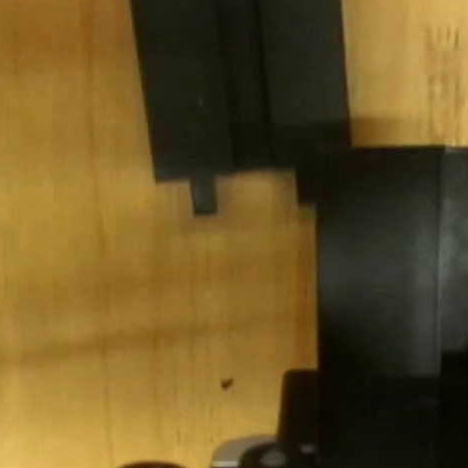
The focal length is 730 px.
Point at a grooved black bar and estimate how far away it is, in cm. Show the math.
Location: (378, 200)
Opposite edges: (318, 347), (438, 347)
Size in the image = 438 - 318 = 120 px
True size ≈ 2.4 cm
Depth = focal length × true size / size in the image = 730 × 2.4 / 120 = 14.6 cm
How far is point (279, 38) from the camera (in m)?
0.23
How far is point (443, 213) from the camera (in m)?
0.15
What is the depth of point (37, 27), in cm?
22.8
